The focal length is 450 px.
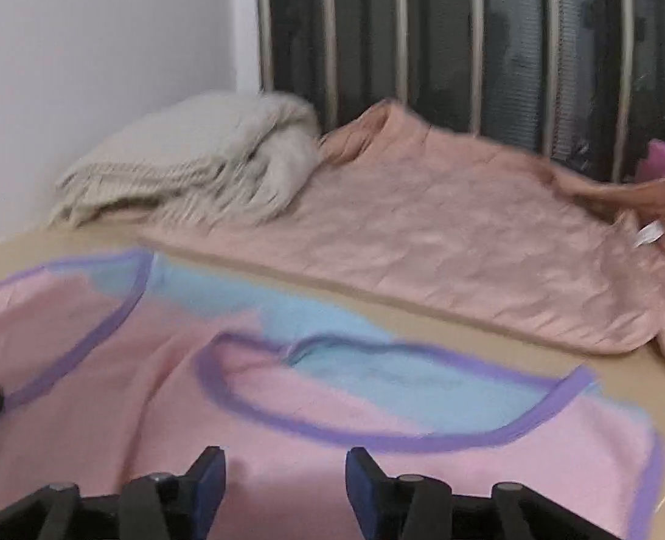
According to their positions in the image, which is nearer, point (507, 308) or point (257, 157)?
point (507, 308)

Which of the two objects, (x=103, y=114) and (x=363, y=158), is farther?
(x=363, y=158)

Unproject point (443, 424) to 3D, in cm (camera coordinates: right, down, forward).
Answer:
(5.3, 7.0, 20.0)

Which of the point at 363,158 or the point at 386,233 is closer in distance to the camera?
the point at 386,233

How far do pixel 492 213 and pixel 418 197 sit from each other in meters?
0.095

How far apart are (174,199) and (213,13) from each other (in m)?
0.602

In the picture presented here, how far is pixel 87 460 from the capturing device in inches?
6.62

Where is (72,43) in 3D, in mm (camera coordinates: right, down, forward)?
(-373, -368, 548)

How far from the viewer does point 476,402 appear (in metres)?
0.215

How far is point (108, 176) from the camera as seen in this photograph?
0.501 meters

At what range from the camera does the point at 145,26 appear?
68.1 cm

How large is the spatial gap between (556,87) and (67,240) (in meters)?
0.762

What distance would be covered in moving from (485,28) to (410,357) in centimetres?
67.4

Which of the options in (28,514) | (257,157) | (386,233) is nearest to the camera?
(28,514)

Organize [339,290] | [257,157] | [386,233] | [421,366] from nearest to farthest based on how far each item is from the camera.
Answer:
[421,366] → [339,290] → [386,233] → [257,157]

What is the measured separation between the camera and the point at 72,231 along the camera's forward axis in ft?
1.650

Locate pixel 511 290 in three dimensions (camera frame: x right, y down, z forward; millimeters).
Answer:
(135, 12, 325)

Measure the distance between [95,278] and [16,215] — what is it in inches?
11.52

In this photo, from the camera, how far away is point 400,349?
0.831 feet

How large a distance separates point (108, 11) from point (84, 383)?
661 mm

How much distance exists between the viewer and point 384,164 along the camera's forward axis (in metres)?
0.734

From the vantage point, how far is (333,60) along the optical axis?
782 millimetres

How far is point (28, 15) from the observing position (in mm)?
463
